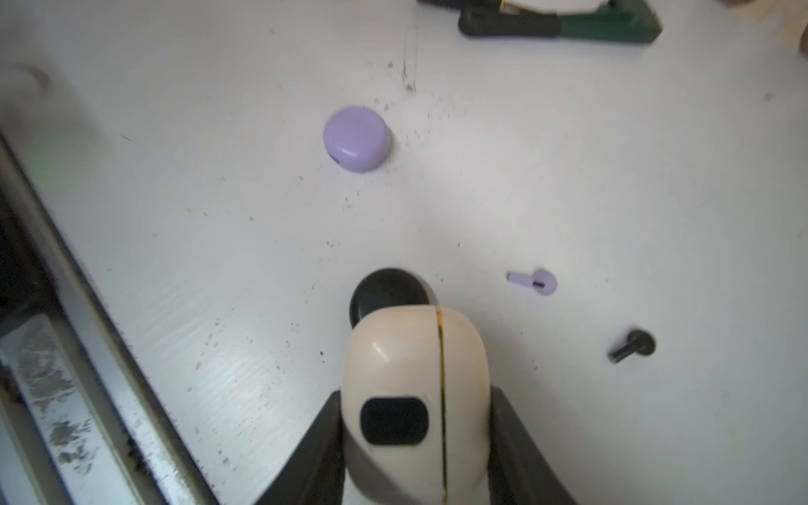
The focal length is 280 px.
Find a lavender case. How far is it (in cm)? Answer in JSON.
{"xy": [356, 138], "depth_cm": 20.8}
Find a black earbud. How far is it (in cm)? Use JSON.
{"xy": [634, 345], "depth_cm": 18.9}
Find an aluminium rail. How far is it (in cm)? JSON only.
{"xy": [86, 306], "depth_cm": 16.5}
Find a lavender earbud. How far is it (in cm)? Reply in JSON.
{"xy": [536, 280], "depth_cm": 19.4}
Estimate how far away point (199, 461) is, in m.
0.147
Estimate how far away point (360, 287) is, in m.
0.172
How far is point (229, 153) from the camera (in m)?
0.213
